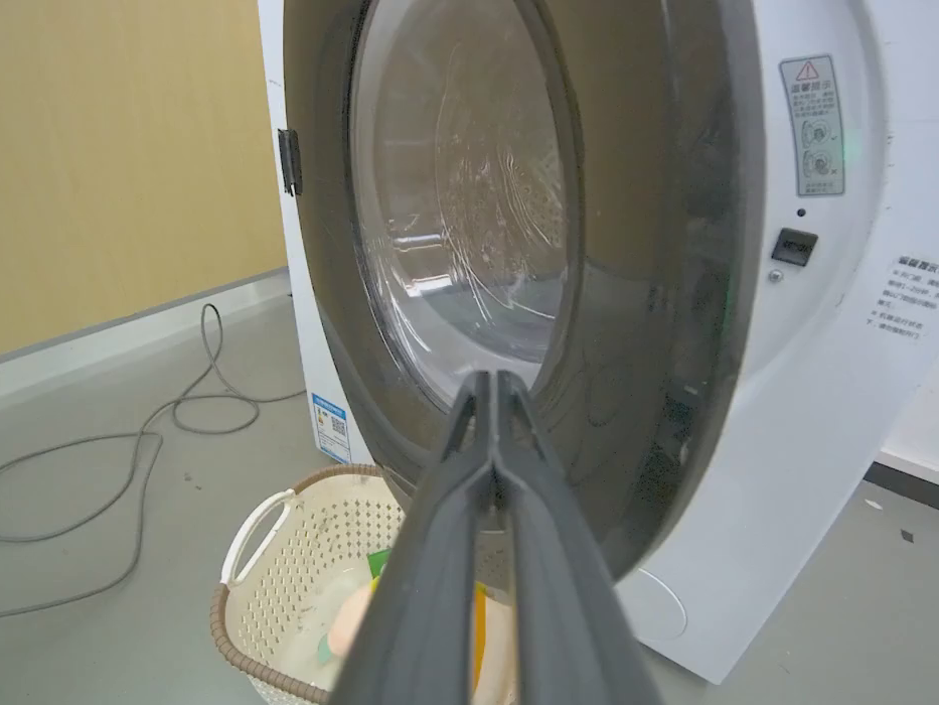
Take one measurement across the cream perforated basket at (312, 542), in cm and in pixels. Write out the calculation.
Physical size ~ 23.2 cm
Opposite edges: (253, 684), (345, 465)
Apparent size = sqrt((345 - 253)**2 + (684 - 465)**2) = 238 px
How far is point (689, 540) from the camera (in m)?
0.450
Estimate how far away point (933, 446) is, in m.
0.752
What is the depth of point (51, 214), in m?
0.833
